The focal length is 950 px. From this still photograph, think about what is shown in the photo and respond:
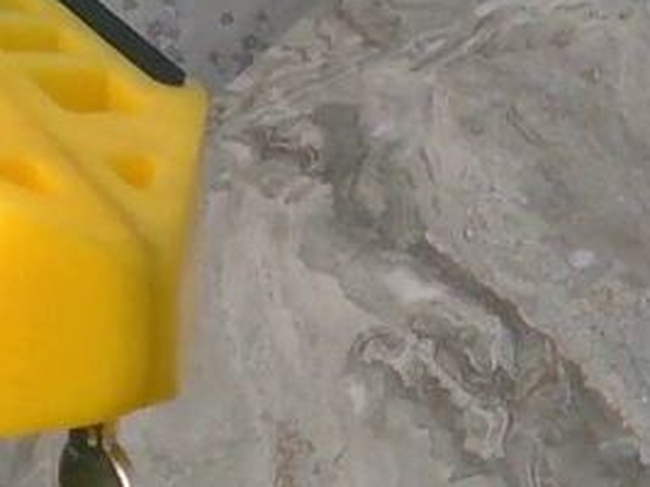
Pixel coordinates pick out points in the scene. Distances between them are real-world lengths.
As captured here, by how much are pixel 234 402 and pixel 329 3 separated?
0.361 meters

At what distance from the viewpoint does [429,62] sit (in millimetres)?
604

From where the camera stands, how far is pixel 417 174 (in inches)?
21.15

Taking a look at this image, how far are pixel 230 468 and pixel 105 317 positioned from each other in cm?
39.5

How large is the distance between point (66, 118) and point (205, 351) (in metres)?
0.442

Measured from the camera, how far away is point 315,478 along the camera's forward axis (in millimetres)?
426

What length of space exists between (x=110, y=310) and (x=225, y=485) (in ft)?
1.286

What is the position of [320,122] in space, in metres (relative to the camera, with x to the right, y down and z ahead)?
(-0.005, -0.078, 0.622)

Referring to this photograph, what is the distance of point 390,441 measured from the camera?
1.380 ft

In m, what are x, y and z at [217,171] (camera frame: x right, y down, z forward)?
(-0.074, -0.049, 0.643)

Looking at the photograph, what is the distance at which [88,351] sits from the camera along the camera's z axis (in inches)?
2.85

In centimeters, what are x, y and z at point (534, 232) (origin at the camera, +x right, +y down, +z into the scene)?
(9.5, -0.5, 46.5)

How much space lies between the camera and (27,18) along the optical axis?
10.5 centimetres

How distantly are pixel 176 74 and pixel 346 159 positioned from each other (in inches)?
18.67

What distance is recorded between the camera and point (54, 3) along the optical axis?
0.112 metres

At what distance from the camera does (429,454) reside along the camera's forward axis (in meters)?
0.407

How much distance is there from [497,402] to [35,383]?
13.87 inches

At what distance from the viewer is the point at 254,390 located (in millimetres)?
482
